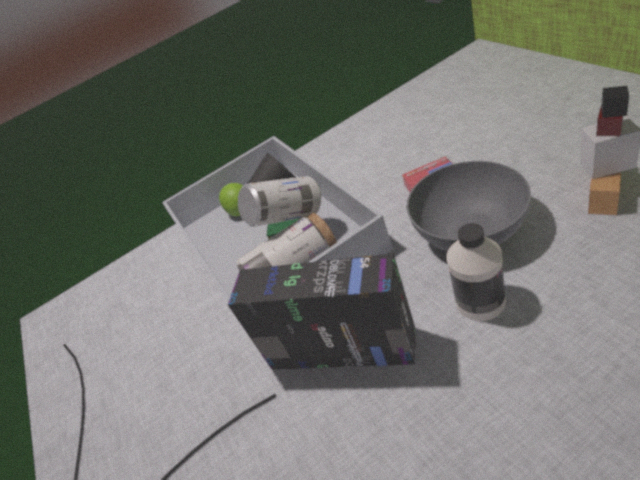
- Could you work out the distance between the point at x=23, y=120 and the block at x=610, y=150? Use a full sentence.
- The straight-line distance between the point at x=23, y=120 and the block at x=610, y=150 is 15.5 ft.
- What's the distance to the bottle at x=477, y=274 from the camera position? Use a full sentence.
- From the viewpoint of this photo, the bottle at x=477, y=274 is 1.9 ft away.
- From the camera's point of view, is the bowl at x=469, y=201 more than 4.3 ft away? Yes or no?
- No.
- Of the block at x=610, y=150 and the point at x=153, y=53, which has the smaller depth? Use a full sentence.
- Comparing how far the block at x=610, y=150 and the point at x=153, y=53 are from the camera, the nearer is the block at x=610, y=150.
